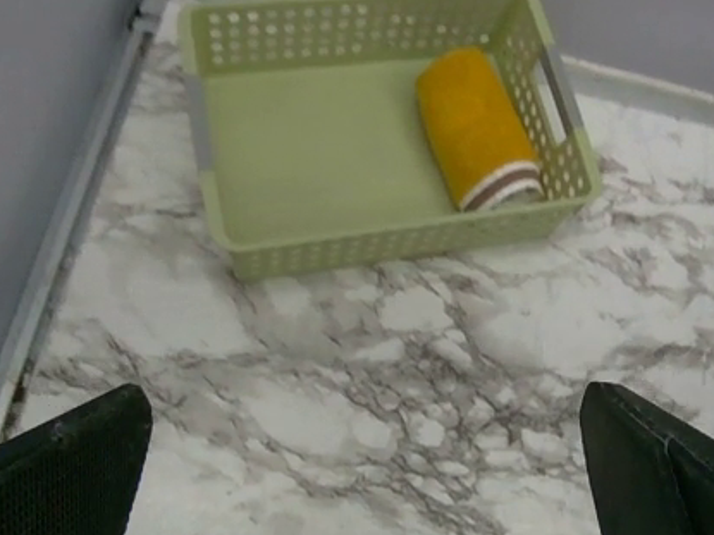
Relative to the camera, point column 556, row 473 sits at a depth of 56 cm.
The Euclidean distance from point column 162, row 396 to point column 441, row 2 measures 39 cm.
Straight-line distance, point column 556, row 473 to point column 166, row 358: 31 cm.
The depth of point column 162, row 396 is 55 cm.
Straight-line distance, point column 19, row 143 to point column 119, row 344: 16 cm.
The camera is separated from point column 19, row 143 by 56 cm.
